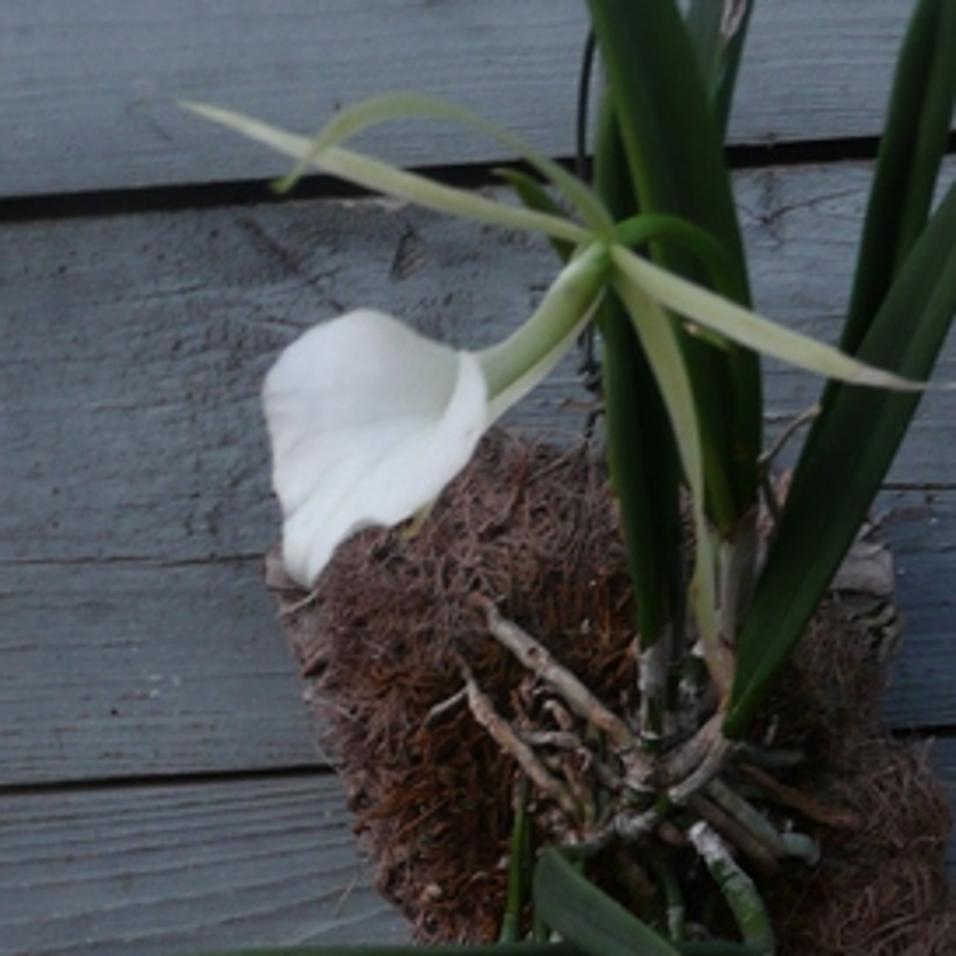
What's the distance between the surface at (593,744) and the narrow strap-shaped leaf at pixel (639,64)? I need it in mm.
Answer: 175 millimeters.
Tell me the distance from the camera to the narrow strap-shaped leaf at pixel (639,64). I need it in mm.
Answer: 416 millimeters.
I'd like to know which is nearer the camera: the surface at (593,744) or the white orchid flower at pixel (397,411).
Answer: The white orchid flower at pixel (397,411).
